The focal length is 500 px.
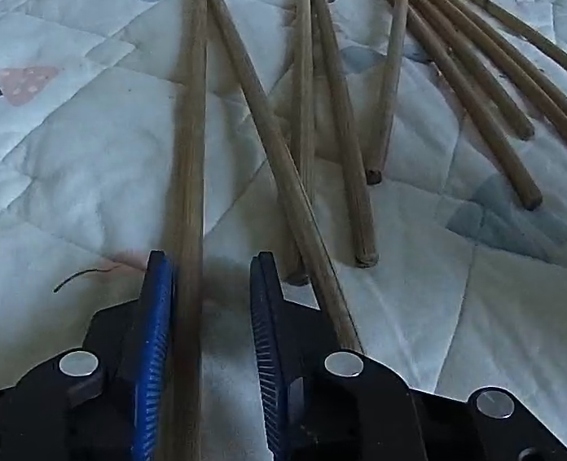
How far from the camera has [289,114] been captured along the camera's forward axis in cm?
18.0

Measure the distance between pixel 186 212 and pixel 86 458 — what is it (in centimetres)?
8.7

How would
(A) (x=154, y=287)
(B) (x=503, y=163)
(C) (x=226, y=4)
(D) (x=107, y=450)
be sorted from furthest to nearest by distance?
(C) (x=226, y=4)
(B) (x=503, y=163)
(A) (x=154, y=287)
(D) (x=107, y=450)

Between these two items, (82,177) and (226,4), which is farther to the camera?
(226,4)

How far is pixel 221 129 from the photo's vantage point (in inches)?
6.67

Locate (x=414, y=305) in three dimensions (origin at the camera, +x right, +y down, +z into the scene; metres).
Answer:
(0.037, 0.021, 0.136)

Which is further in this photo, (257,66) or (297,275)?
(257,66)

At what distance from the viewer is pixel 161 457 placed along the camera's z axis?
0.335 feet

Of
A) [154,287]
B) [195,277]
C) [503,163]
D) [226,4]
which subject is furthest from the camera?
[226,4]

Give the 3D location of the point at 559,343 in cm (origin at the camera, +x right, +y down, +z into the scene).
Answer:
(8.3, 3.7, 13.3)

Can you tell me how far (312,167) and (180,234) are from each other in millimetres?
51

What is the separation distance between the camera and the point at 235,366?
0.389ft

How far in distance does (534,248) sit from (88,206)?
0.14 metres

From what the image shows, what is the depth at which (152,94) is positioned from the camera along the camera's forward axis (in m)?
0.17

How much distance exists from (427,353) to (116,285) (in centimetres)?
8.3

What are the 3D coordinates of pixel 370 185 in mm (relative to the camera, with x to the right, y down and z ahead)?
(29, -14, 164)

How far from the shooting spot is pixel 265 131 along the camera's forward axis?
0.17m

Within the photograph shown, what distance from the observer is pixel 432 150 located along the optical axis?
0.18 metres

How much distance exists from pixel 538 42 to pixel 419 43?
0.266 feet

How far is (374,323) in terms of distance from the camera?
13.1cm

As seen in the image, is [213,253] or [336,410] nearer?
[336,410]

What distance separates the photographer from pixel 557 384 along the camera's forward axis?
4.90 inches

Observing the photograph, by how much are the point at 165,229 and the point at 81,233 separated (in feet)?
0.08
